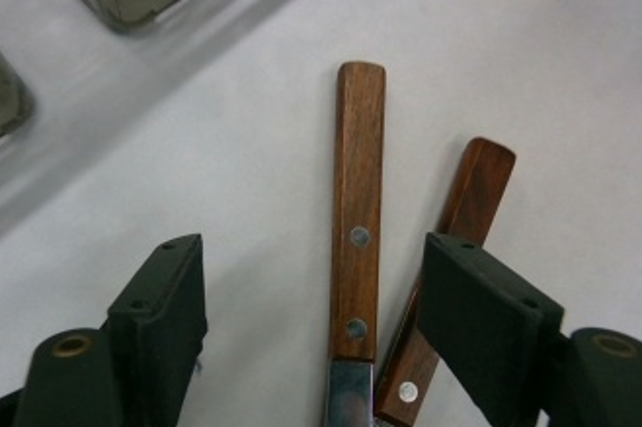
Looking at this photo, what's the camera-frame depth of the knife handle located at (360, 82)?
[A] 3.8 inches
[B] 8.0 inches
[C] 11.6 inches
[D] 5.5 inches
[D] 5.5 inches
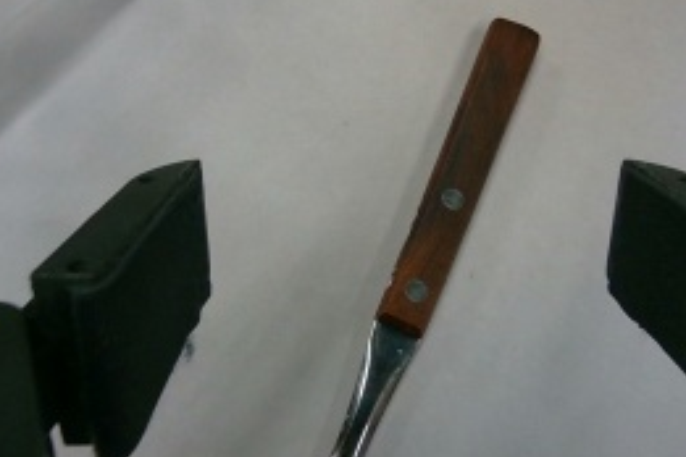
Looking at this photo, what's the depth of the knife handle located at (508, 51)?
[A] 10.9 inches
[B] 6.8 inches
[B] 6.8 inches
